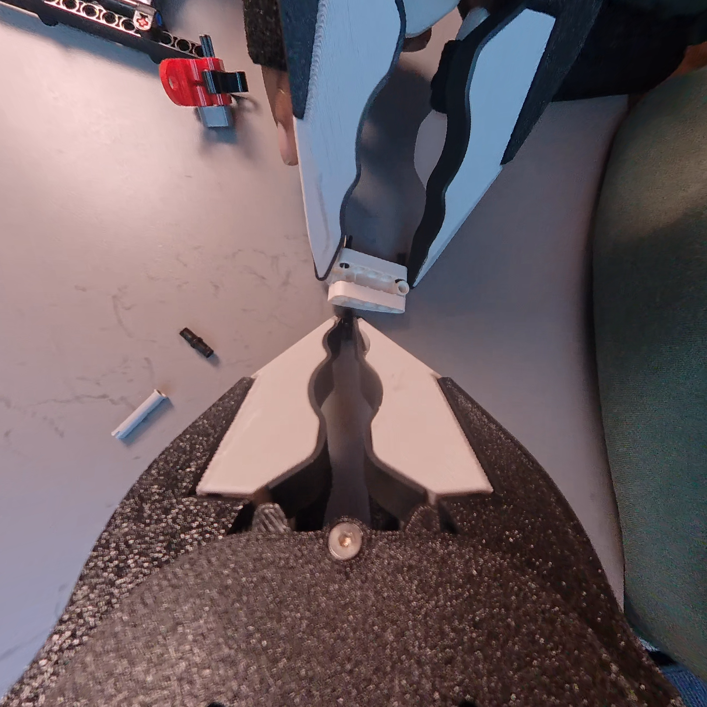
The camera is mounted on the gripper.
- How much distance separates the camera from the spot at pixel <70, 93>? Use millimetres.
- 141mm.
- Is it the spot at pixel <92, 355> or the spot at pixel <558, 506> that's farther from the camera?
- The spot at pixel <92, 355>.
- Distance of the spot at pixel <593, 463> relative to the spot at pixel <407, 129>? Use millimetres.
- 228mm.
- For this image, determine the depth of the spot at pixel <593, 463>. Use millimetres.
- 176mm.
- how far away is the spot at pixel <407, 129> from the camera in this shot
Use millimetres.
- 179mm.
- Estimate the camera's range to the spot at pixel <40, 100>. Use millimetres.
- 138mm.
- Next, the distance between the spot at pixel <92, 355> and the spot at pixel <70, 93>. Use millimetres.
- 127mm.
